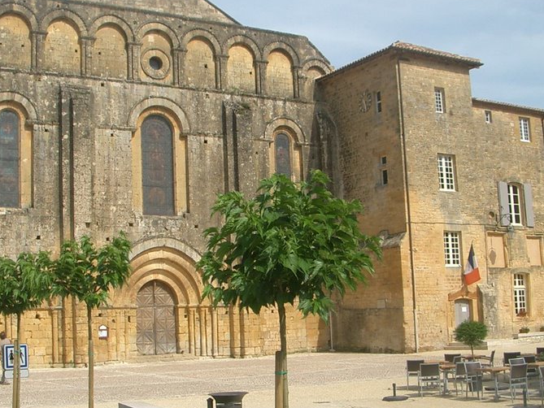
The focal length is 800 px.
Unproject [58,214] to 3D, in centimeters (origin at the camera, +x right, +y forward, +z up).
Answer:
(-749, 2780, -38)

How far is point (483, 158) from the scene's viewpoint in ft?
109

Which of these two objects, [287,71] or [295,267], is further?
[287,71]

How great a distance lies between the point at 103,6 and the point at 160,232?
8.81 metres

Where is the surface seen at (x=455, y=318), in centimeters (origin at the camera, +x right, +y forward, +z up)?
(693, 3070, -433)

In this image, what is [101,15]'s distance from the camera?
30.1 meters

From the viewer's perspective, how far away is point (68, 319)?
27.1 meters

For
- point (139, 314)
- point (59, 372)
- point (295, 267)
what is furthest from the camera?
point (139, 314)

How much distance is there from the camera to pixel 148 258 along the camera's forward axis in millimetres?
29490

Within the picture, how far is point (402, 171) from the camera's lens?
30.4 meters

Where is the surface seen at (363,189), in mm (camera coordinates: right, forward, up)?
(3611, 32227, 562)

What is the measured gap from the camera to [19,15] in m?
28.6

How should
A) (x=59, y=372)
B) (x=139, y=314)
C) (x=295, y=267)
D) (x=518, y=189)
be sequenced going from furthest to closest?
(x=518, y=189)
(x=139, y=314)
(x=59, y=372)
(x=295, y=267)

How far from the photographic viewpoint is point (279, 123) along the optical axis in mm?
33122

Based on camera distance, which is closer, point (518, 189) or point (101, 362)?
point (101, 362)

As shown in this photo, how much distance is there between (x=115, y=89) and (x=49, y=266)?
777 inches

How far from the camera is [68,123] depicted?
28.3 m

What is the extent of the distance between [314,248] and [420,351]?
24.5 meters

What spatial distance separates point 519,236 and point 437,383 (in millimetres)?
17563

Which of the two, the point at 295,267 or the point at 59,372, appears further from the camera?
the point at 59,372

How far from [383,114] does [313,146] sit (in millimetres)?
3582

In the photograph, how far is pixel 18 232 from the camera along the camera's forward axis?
1068 inches

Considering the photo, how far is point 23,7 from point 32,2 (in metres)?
0.46
